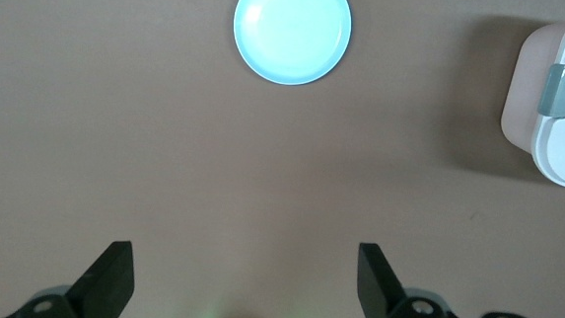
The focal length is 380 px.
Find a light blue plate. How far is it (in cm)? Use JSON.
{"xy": [293, 17], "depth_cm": 61.3}
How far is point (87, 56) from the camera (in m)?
0.653
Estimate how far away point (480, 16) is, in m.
0.599
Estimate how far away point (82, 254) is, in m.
0.728
